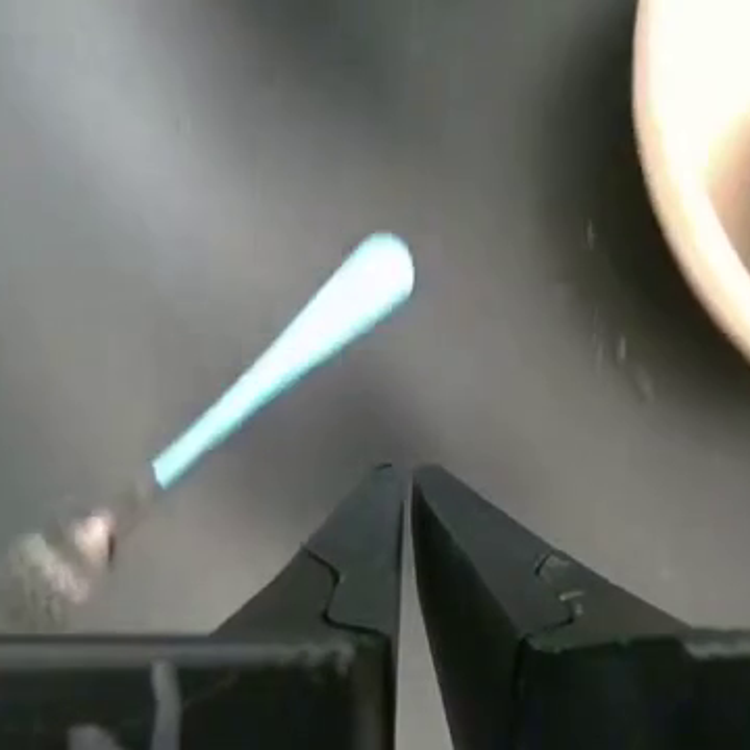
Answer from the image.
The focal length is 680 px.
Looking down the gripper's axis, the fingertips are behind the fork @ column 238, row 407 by 3.2 in.
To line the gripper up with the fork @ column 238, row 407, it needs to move 1.6 in to the left.
